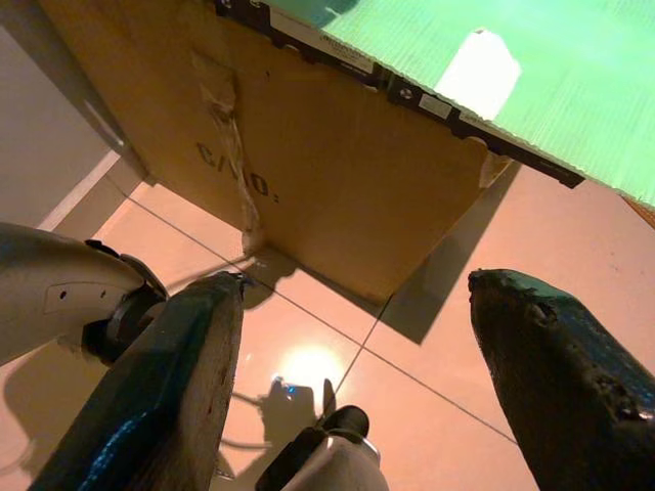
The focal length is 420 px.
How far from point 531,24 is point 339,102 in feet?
0.439

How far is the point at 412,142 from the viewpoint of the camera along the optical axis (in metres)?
0.298

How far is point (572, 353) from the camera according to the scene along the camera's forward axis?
0.211 ft

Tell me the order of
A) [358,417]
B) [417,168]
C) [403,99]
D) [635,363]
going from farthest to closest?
[358,417], [417,168], [403,99], [635,363]

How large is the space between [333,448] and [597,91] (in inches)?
11.06

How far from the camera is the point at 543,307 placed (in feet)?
0.240

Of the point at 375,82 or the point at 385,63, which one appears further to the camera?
the point at 375,82

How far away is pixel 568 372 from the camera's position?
0.064m

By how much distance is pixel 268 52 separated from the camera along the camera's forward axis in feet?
0.972

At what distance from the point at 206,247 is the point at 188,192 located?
0.100 meters

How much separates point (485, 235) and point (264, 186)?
44.5 cm

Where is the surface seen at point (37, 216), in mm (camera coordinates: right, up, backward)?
(-477, 39, -666)

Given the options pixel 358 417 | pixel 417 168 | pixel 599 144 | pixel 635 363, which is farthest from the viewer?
pixel 358 417

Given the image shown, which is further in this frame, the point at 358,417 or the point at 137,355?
the point at 358,417

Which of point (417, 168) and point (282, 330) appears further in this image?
point (282, 330)

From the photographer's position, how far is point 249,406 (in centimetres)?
66.8

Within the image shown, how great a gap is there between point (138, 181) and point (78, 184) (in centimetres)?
10.4

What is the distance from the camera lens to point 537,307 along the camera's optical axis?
74 mm

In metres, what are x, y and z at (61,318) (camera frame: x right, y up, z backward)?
(-0.185, -0.054, -0.282)

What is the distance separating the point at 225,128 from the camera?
43.0 centimetres

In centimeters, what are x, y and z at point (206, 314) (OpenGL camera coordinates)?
(-2.2, -1.3, -7.3)

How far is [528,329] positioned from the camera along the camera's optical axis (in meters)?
0.075

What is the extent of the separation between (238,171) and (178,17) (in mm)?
209
